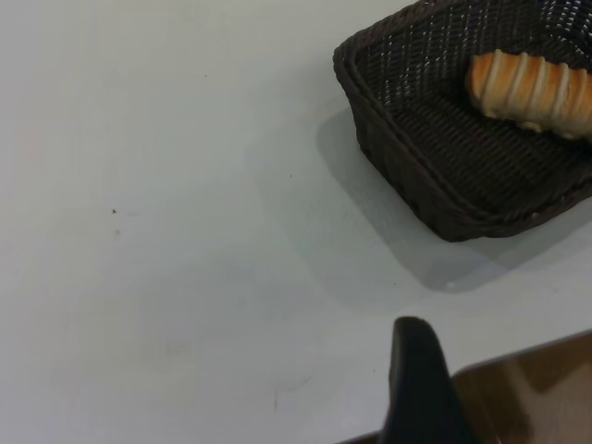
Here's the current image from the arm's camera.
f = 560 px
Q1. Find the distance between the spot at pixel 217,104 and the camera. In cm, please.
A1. 53.7 cm.

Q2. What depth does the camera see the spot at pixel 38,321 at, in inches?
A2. 17.4 in.

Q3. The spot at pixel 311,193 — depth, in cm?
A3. 49.0 cm.

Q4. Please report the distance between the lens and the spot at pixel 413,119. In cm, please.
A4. 52.0 cm.

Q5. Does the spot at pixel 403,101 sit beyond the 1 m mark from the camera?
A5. No.

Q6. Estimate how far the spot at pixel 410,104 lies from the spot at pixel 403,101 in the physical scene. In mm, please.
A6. 7 mm.

